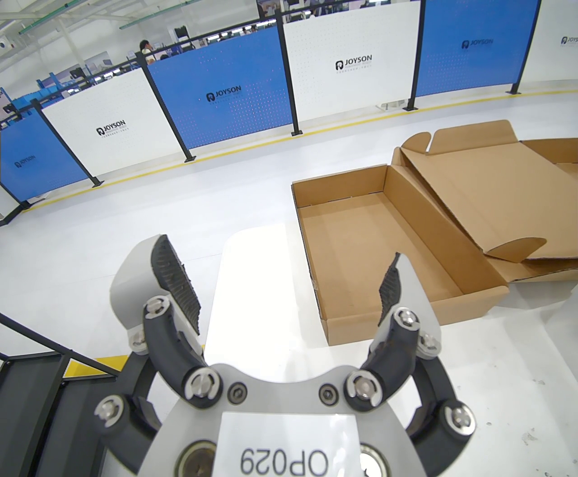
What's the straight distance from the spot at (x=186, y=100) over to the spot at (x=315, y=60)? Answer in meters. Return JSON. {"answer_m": 1.52}
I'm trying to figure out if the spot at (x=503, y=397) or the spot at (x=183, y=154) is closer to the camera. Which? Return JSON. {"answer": "spot at (x=503, y=397)"}
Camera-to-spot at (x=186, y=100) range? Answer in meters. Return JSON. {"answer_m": 2.45}
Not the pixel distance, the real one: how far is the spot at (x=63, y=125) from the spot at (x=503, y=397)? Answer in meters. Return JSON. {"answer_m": 3.73}
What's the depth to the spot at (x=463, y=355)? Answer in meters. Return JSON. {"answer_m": 0.24}
